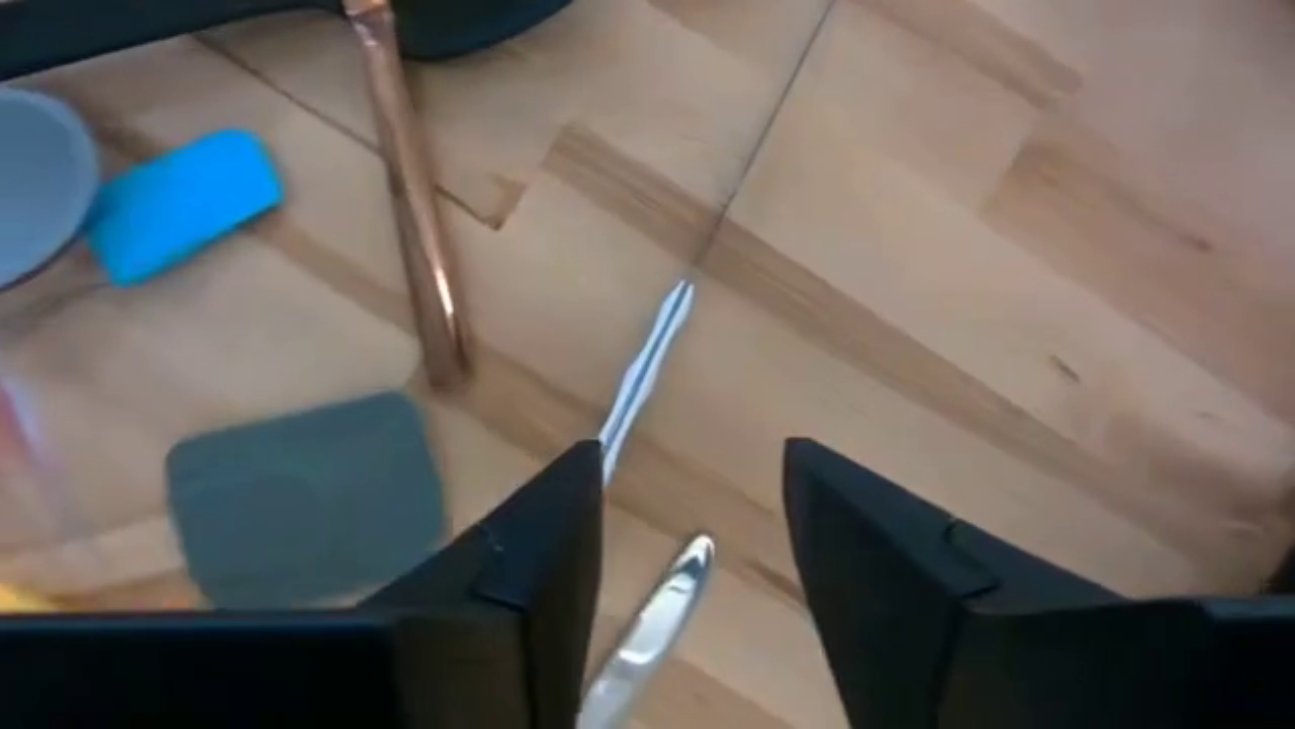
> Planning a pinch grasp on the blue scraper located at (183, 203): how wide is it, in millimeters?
~32 mm.
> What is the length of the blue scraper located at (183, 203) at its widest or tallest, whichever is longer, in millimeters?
~63 mm.
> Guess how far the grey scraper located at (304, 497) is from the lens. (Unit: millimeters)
~207 mm.
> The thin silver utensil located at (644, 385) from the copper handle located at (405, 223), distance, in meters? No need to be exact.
~0.09 m.
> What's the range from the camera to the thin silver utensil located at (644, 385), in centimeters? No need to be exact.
~21 cm.
